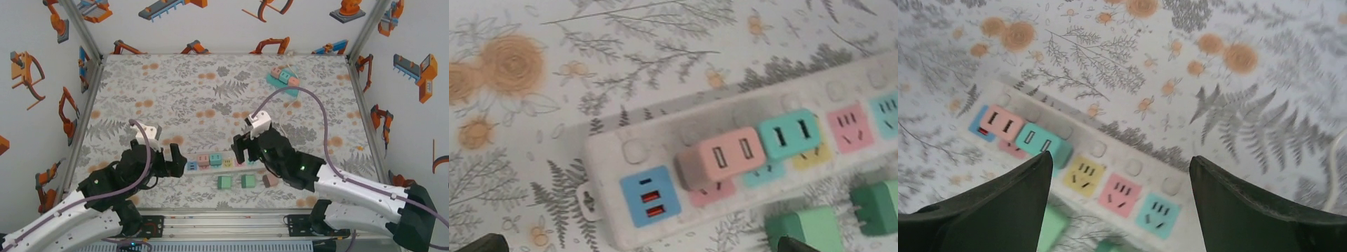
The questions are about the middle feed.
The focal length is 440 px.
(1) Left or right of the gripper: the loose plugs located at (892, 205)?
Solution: To bring the tool in line with the loose plugs located at (892, 205), nudge it right.
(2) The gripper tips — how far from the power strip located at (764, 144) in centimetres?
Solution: The power strip located at (764, 144) is located 14.2 cm from the end effector's fingertips.
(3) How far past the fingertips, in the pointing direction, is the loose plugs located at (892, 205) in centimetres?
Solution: Projected onto the approach axis, the distance from the fingertips to the loose plugs located at (892, 205) comes to 12.6 cm.
